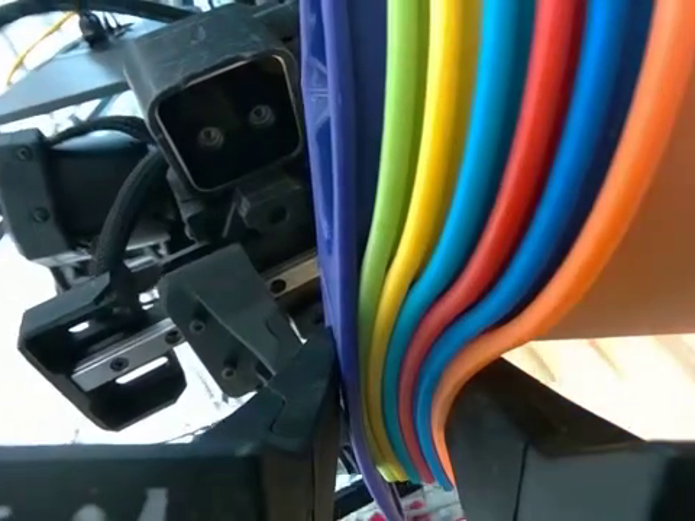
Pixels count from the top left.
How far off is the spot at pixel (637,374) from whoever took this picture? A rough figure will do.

0.30 meters.

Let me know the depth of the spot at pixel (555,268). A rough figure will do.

Somewhere near 0.07 meters.

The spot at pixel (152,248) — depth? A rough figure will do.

It's about 0.16 meters away.

